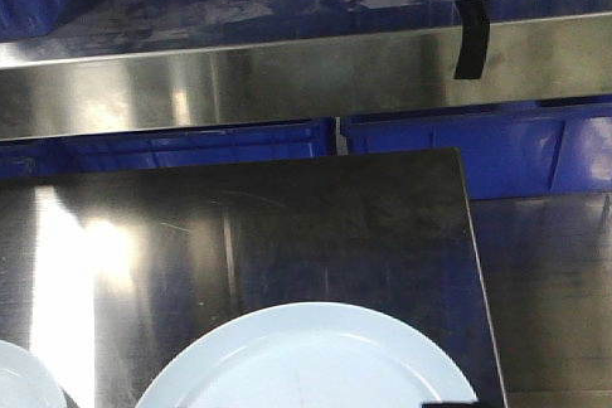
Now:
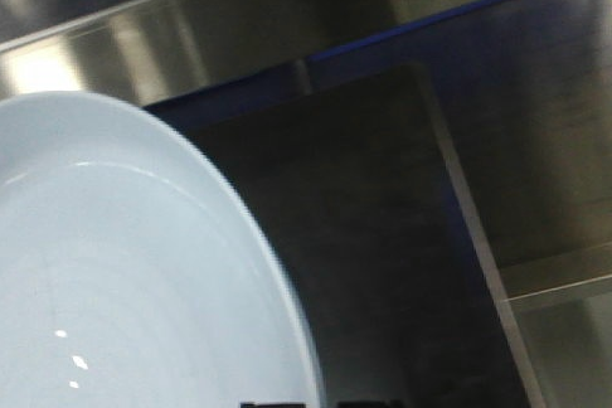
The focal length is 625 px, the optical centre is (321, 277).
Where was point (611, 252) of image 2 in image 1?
[607, 401]
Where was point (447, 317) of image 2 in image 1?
[462, 290]
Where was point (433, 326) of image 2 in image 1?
[451, 294]
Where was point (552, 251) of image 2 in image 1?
[553, 390]
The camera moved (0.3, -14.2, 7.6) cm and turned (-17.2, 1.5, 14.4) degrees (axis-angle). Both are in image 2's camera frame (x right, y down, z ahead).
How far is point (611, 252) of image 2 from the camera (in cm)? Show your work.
In image 1: (607, 401)
Lens distortion: small
Corrected for the turn = (607, 401) rotated by (17.2, -1.5, -14.4) degrees = (586, 141)
Disparity in y = 141 - 252 = -111 px
Pixels from centre = 141 - 277 = -136 px
Depth = (focal length * move down - pixels from centre * move ahead) / disparity = (625 * (-14.2) - (-136) * 7.6) / (-111) = (-8875 - (-1033.6)) / (-111) = -7841.4 / (-111) = 70.6 cm
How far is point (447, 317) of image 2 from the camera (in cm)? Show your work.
In image 1: (462, 290)
Lens distortion: small
Corrected for the turn = (462, 290) rotated by (17.2, -1.5, -14.4) degrees = (426, 64)
Disparity in y = 64 - 317 = -253 px
Pixels from centre = 64 - 277 = -213 px
Depth = (focal length * move down - pixels from centre * move ahead) / disparity = (625 * (-14.2) - (-213) * 7.6) / (-253) = (-8875 - (-1618.8)) / (-253) = -7256.2 / (-253) = 28.7 cm
